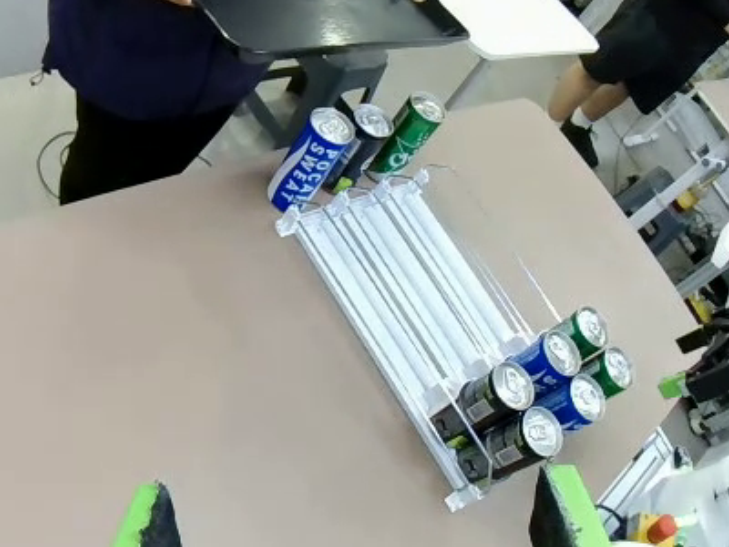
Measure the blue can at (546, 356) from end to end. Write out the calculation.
Real size ≈ 5.3 cm
Opposite edges: (535, 341), (566, 382)
Size in the image = √((566 - 535)² + (382 - 341)²) = 51 px
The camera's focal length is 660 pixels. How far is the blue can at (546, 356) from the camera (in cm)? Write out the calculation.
Distance = focal length × real size / size in the image = 660 × 5.3 / 51 = 68.6 cm
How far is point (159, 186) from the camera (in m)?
0.713
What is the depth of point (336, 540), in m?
0.607
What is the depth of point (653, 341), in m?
0.978
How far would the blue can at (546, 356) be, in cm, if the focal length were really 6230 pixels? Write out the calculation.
Distance = focal length × real size / size in the image = 6230 × 5.3 / 51 = 647.4 cm
